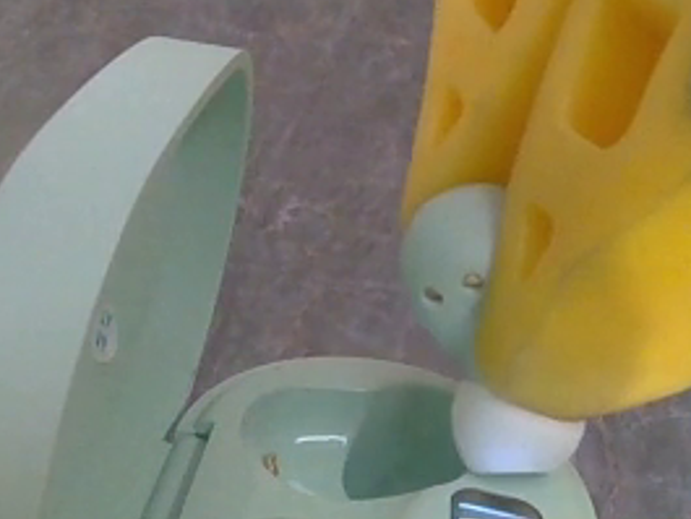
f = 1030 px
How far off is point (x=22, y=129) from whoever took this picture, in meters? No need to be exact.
The depth is 0.61 m.

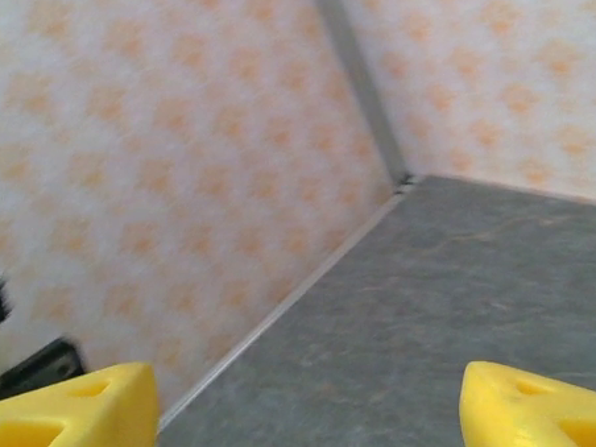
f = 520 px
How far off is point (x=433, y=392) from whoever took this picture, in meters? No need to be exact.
The depth is 0.61 m.

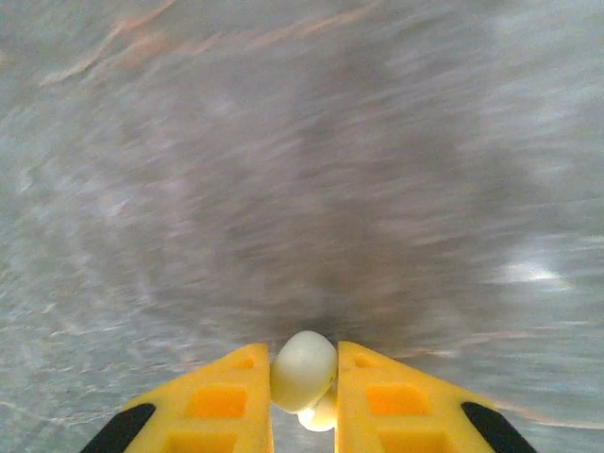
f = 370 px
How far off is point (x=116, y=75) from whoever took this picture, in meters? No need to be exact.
The depth is 0.08 m.

